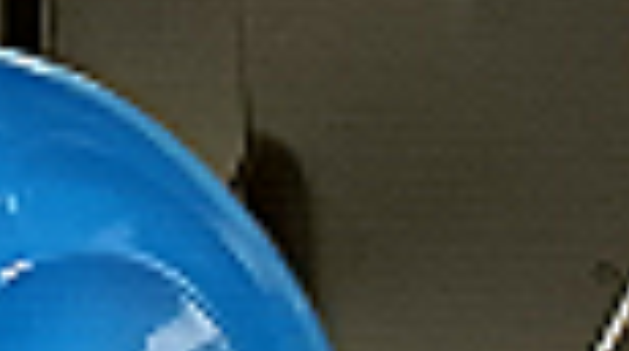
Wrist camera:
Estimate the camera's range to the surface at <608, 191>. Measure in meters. It's roughly 0.388 meters from the lens.
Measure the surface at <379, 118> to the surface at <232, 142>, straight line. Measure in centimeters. Straight line: 10.5 centimeters.
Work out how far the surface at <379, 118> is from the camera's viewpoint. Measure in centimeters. Close to 43.4 centimeters.
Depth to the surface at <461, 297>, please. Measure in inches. I'd say 15.7 inches.
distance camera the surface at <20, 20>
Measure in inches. 22.5 inches.
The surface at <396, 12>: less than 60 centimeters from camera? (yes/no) Yes.
